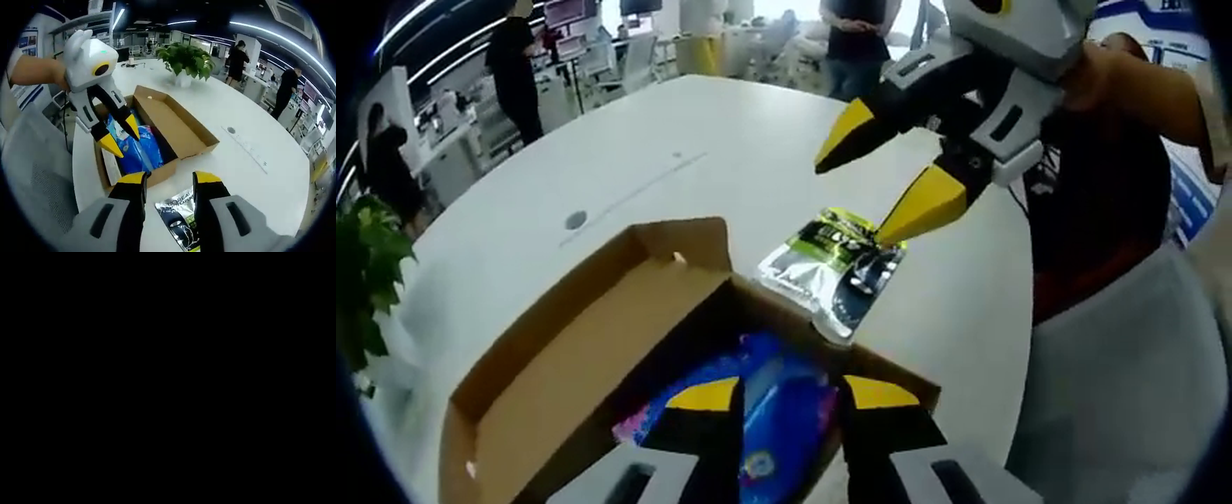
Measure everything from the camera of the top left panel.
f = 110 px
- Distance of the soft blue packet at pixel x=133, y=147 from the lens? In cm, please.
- 23.1 cm.
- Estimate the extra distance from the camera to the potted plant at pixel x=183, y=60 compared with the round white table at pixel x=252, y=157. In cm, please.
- 23.2 cm.
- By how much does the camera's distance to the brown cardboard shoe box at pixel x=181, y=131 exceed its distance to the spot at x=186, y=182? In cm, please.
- 8.3 cm.
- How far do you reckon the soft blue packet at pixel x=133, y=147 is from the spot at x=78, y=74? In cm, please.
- 18.1 cm.
